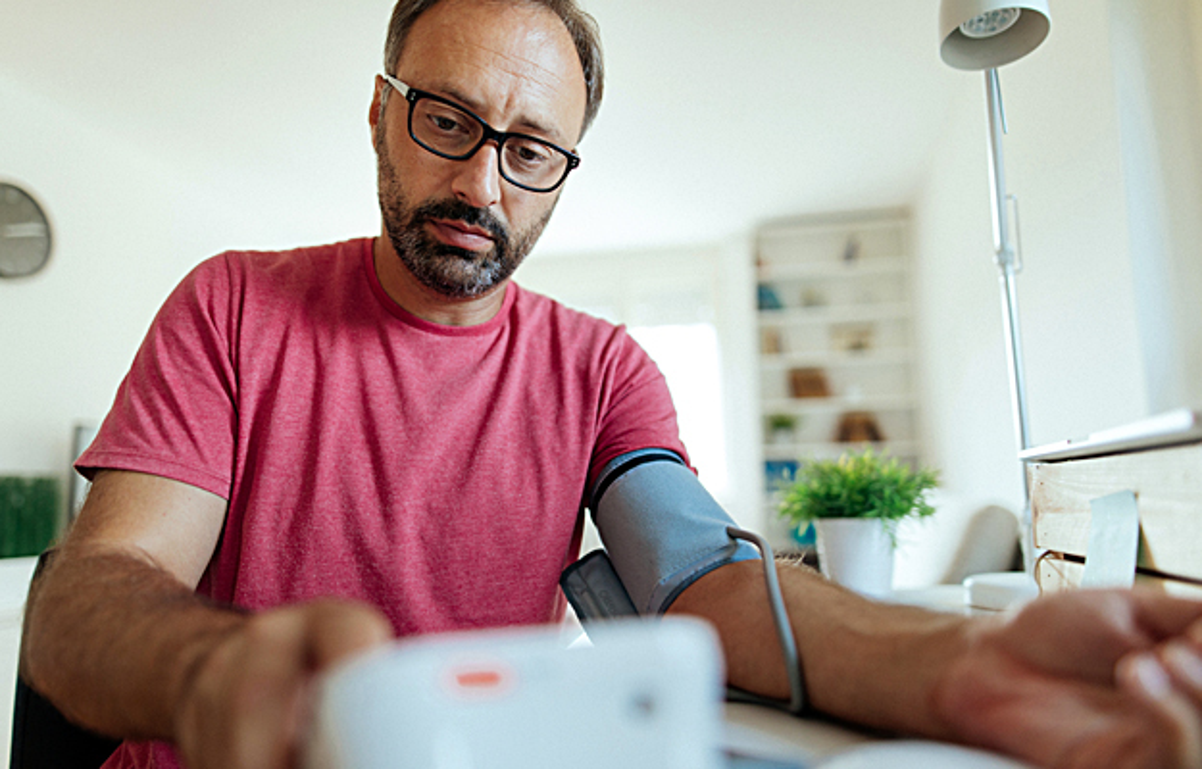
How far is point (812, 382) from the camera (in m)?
5.691
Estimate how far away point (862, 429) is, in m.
5.574
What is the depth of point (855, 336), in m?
5.703
